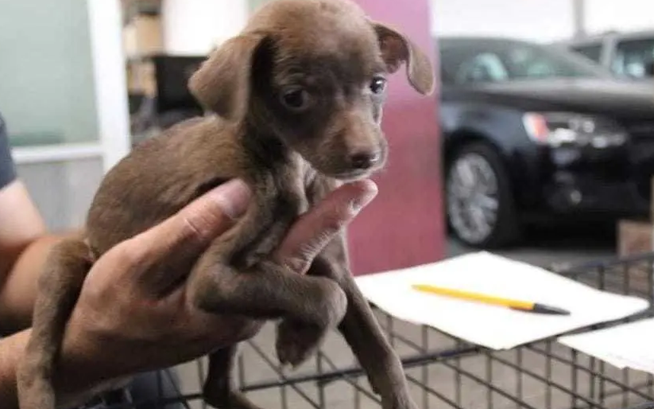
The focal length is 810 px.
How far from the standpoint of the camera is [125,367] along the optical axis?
0.96 metres

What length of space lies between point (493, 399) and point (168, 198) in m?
1.46

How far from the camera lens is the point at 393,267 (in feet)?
11.7

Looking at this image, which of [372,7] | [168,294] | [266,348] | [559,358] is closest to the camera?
[168,294]

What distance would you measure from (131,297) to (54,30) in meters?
2.27

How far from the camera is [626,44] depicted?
546cm

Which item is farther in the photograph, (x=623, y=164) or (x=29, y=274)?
(x=623, y=164)

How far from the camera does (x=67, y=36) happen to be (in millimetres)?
2914

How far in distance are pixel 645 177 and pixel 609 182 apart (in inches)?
7.1

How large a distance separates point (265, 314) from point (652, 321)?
605 mm

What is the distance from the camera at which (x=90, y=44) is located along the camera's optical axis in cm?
294

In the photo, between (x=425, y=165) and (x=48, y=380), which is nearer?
(x=48, y=380)

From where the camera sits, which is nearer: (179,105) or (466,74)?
(179,105)

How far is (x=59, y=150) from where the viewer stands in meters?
2.90

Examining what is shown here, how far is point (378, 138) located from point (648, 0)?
10.8m

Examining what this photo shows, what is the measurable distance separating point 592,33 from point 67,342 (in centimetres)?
954

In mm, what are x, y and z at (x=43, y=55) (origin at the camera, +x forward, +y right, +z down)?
(2889, -1006, -528)

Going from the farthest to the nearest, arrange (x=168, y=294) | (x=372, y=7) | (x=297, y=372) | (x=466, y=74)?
(x=466, y=74) > (x=372, y=7) > (x=297, y=372) > (x=168, y=294)

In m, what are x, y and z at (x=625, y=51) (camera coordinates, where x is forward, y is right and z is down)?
(5.45, 2.02, -1.03)

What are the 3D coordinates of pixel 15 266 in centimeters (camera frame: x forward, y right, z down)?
(143, -55, 11)

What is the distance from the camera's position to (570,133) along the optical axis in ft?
13.0

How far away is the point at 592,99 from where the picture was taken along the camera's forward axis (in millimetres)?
4049

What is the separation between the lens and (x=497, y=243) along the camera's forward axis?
4.29 m
